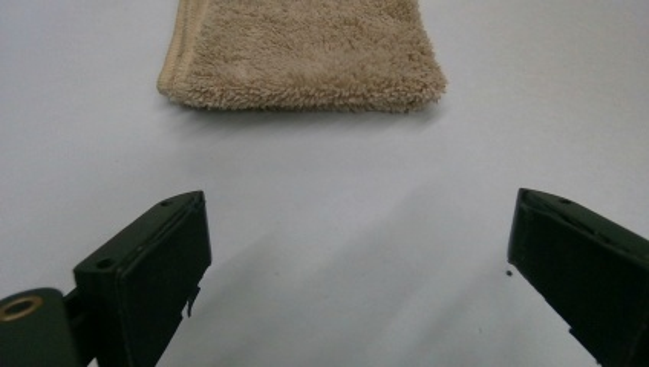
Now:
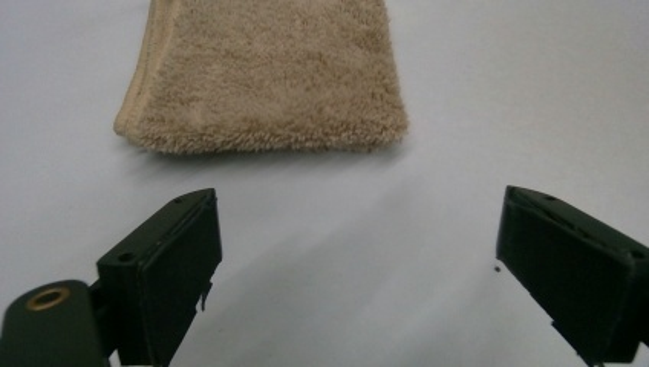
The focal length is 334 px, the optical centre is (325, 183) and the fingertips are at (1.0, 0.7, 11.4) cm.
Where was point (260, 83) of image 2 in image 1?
[300, 45]
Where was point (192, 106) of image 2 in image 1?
[235, 64]
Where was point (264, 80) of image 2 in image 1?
[303, 42]
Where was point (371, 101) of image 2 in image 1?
[409, 61]
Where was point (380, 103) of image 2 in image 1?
[418, 63]
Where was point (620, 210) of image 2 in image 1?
out of view
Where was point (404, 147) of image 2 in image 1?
[441, 108]
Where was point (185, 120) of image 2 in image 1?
[232, 74]
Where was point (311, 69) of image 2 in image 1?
[348, 33]
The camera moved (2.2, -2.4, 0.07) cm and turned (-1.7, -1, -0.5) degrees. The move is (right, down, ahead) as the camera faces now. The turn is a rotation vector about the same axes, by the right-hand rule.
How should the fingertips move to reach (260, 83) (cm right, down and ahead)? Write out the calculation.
In image 1: (300, 45)
Lens distortion: small
Without the rotation = (300, 45) rotated by (1.7, 1, 0.5) degrees = (307, 33)
Disparity in y = 33 − 83 = -50 px
Pixels from centre = 33 − 183 = -150 px
Depth = (focal length × move down − pixels from centre × move ahead) ÷ disparity = (334 × (-2.4) − (-150) × 0.07) ÷ (-50) = (-801.6 − (-10.5)) ÷ (-50) = -791.1 ÷ (-50) = 15.8 cm
Right of the camera = (x − centre x) × depth ÷ focal length = (260 − 325) × 15.8 ÷ 334 = -3.1 cm
Down from the camera = (y − centre y) × depth ÷ focal length = (83 − 183) × 15.8 ÷ 334 = -4.7 cm
From the fingertips = (right, down, depth) − fingertips = (-3.1, -4.7, 15.8) − (1.0, 0.7, 11.4) = (-4.1, -5.4, 4.4) cm
Is that point where the fingertips would close? no
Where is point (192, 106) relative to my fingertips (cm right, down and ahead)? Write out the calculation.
In image 1: (235, 64)
Lens distortion: small
Without the rotation = (235, 64) rotated by (1.7, 1, 0.5) degrees = (241, 53)
Disparity in y = 53 − 106 = -53 px
Pixels from centre = 53 − 183 = -130 px
Depth = (focal length × move down − pixels from centre × move ahead) ÷ disparity = (334 × (-2.4) − (-130) × 0.07) ÷ (-53) = (-801.6 − (-9.1)) ÷ (-53) = -792.5 ÷ (-53) = 15.0 cm
Right of the camera = (x − centre x) × depth ÷ focal length = (192 − 325) × 15.0 ÷ 334 = -6.0 cm
Down from the camera = (y − centre y) × depth ÷ focal length = (106 − 183) × 15.0 ÷ 334 = -3.5 cm
From the fingertips = (right, down, depth) − fingertips = (-6.0, -3.5, 15.0) − (1.0, 0.7, 11.4) = (-7.0, -4.2, 3.6) cm
Is that point where the fingertips would close? no
